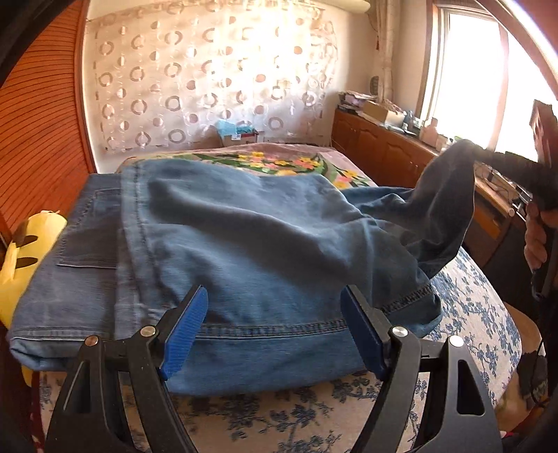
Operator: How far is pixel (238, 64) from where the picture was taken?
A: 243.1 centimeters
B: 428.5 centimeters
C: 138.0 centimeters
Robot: C
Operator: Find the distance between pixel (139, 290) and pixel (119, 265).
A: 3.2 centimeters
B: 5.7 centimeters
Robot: A
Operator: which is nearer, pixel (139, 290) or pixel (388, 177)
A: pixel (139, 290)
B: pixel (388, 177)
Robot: A
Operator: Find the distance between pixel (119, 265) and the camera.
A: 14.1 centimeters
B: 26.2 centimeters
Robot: A
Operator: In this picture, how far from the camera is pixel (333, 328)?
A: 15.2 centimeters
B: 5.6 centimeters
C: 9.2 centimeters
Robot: A
